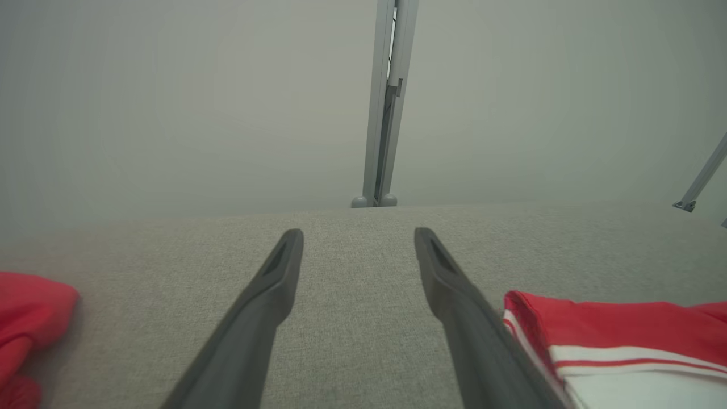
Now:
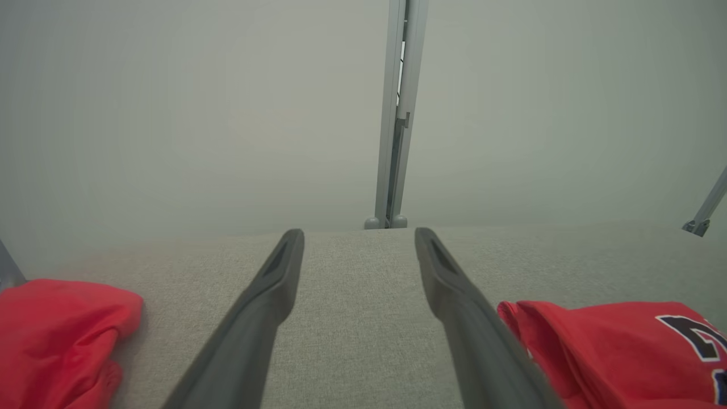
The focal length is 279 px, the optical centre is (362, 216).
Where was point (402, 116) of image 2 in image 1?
[393, 83]
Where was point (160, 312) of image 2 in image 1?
[99, 309]
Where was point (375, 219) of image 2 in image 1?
[362, 198]
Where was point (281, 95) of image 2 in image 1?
[256, 53]
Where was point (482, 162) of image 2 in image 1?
[478, 137]
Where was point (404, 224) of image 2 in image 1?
[394, 202]
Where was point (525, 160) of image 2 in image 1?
[522, 136]
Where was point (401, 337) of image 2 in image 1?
[404, 335]
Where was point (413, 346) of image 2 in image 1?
[420, 347]
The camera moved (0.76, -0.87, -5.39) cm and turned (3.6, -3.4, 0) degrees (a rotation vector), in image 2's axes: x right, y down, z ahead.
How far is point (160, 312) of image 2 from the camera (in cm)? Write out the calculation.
Same point in image 1: (99, 309)
Lens distortion: too large to triangulate
Depth by eye ≈ 26.7 cm
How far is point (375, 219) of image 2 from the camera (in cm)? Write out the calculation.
Same point in image 1: (362, 198)
Lens distortion: small
Without the rotation = (362, 198) rotated by (-3.6, 3.4, 0) degrees = (379, 216)
Parallax in x = 379 - 375 = 4 px, too small to triangulate
Depth by eye ≈ 74.0 cm
